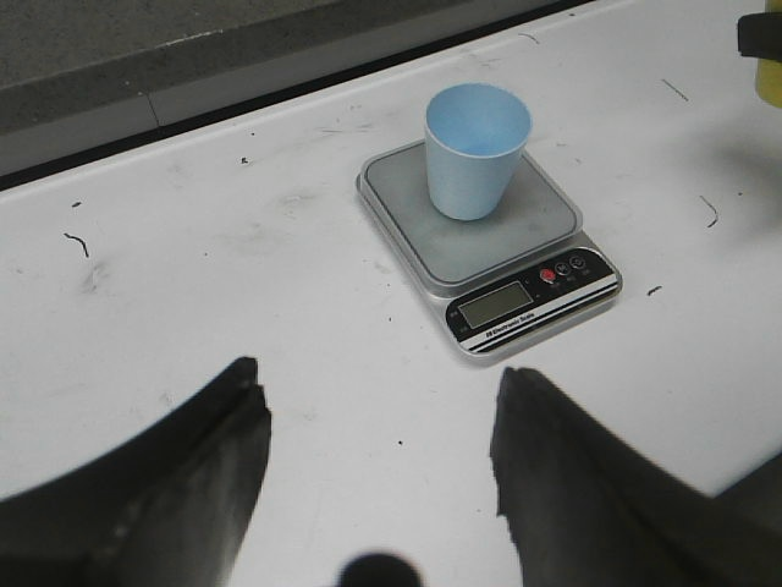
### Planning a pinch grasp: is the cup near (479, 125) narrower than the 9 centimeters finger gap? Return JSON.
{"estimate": true}

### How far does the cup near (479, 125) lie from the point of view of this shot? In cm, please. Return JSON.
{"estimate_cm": 45.9}

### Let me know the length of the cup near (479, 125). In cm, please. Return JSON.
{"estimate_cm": 9.9}

